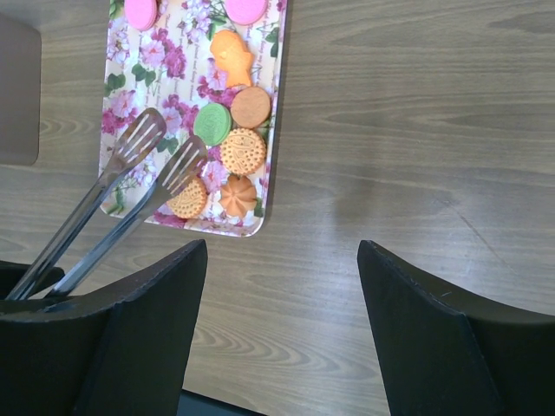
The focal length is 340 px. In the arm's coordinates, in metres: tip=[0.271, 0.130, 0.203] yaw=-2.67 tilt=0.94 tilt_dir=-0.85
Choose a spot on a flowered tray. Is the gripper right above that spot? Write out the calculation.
Flowered tray: at (121, 104)
Where the gripper would land: (343, 230)
Error right in the image ≈ -0.256 m
Error up in the image ≈ 0.146 m
Image right, in the arm's axes = (cos(yaw), sin(yaw)) = (cos(-2.67), sin(-2.67)) = (-0.891, -0.454)
Image up, in the arm's axes = (-sin(yaw), cos(yaw)) = (0.454, -0.891)
Move = error right × image right + error up × image up = -0.256 × (-0.891, -0.454) + 0.146 × (0.454, -0.891) = (0.294, -0.014) m
Target = tip + move = (0.271, 0.130) + (0.294, -0.014) = (0.565, 0.116) m
Distance to move = √(0.294² + (-0.014)²) = 0.294 m
Lined up (within 0.02 m)? 0.294 ≥ 0.02, so no
